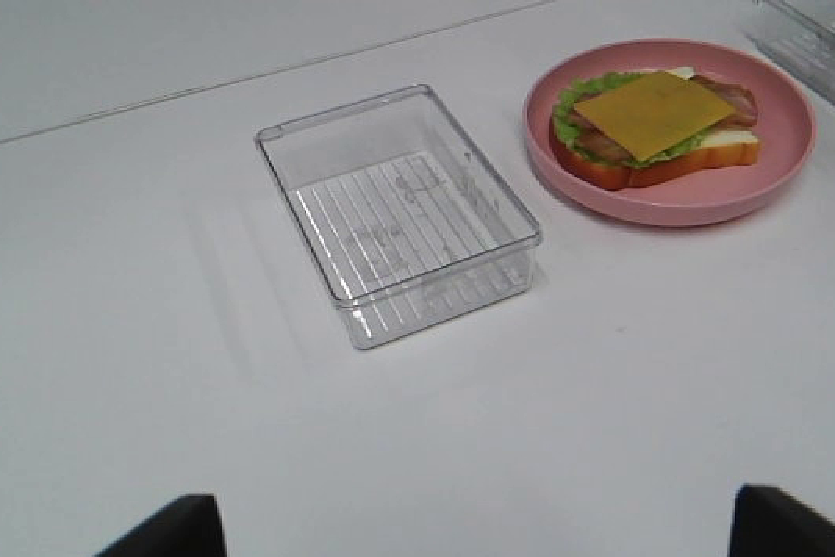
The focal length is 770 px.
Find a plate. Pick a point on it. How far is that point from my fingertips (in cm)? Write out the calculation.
Where the fingertips would meet: pixel (473, 544), depth ≈ 12.1 cm
Plate: pixel (707, 196), depth ≈ 54.8 cm
Forward = object depth - fingertip depth = 54.8 - 12.1 = 42.7 cm
Right of the fingertips ≈ 16.5 cm
Down from the fingertips ≈ -13.4 cm
Total distance = √(forward² + right² + down²) = √(42.7² + 16.5² + (-13.4)²) = 47.7 cm
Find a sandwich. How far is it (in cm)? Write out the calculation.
Pixel: (638, 129)
Edges: (549, 135), (755, 122)
Size in the image = √((755 - 549)² + (135 - 122)²) = 206 px
Actual size ≈ 15.0 cm
Distance from the camera = focal length × actual size / size in the image = 770 × 15.0 / 206 = 56.1 cm
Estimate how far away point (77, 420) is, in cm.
44.6
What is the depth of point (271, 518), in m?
0.400
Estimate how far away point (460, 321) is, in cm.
48.5
